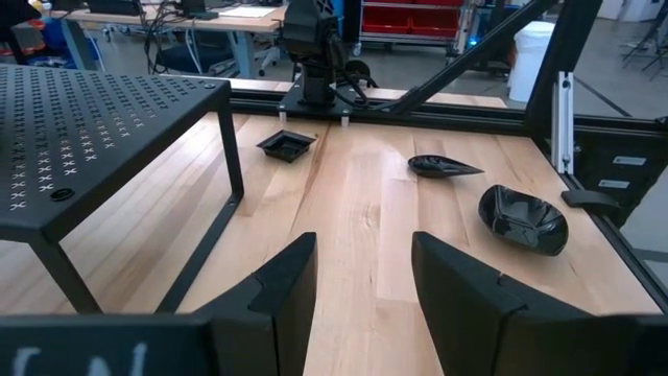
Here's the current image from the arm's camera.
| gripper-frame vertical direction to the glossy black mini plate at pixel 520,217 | Down |
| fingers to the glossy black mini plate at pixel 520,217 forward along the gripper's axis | 8.8 inches |
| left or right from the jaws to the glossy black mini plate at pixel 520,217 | Right |
